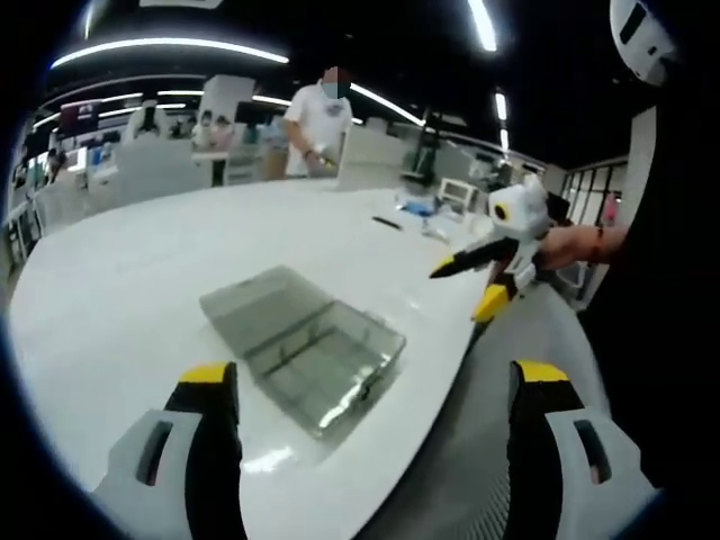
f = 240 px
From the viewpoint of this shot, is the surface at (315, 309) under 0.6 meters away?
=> yes
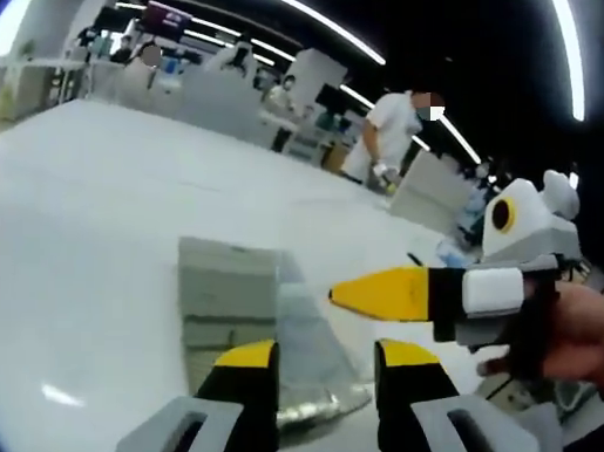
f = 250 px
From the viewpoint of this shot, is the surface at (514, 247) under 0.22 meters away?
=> yes
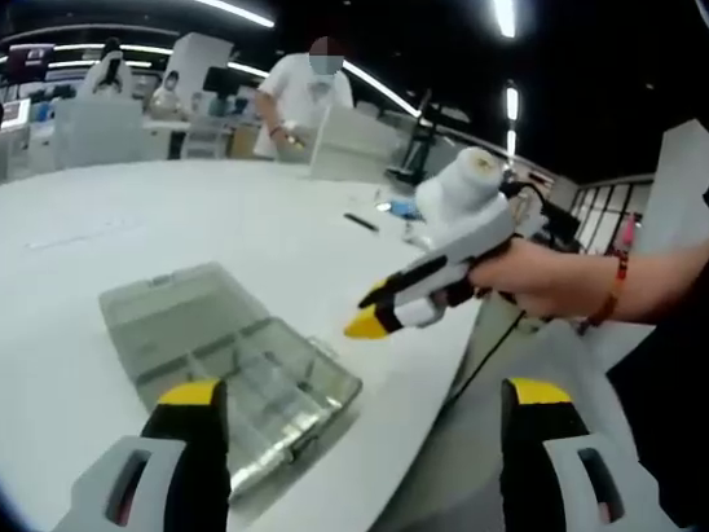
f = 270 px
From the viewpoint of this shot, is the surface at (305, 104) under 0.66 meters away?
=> no
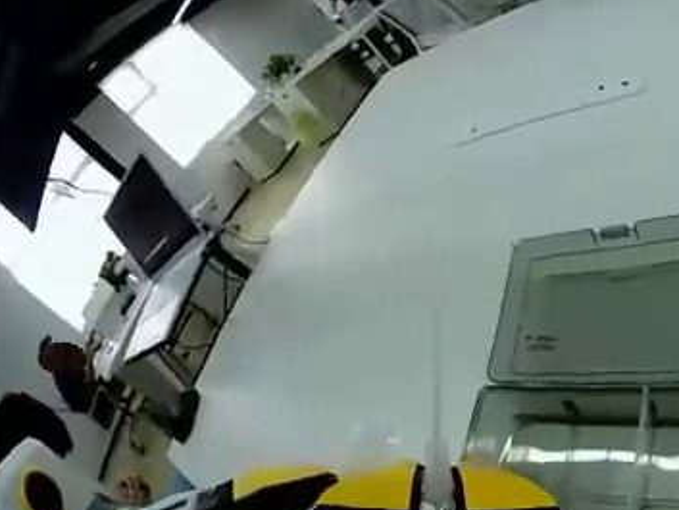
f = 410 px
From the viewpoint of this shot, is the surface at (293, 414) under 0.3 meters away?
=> no
